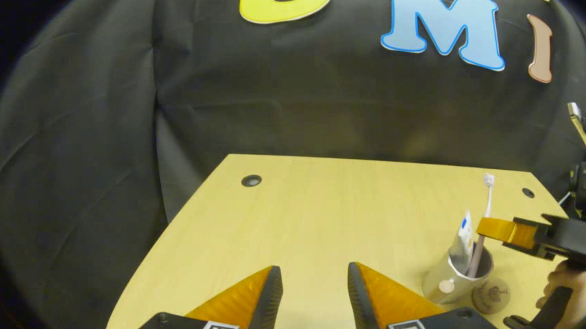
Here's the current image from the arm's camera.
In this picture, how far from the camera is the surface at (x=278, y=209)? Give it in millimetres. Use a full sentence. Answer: From the lens, the surface at (x=278, y=209) is about 520 mm away.
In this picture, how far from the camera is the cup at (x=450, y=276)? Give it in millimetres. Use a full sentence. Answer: From the lens, the cup at (x=450, y=276) is about 214 mm away.
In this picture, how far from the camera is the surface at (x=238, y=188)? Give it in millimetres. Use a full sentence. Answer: From the lens, the surface at (x=238, y=188) is about 610 mm away.
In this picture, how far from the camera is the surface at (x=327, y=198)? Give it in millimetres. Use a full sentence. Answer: From the lens, the surface at (x=327, y=198) is about 550 mm away.
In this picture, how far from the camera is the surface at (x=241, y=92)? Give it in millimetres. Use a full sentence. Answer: From the lens, the surface at (x=241, y=92) is about 700 mm away.
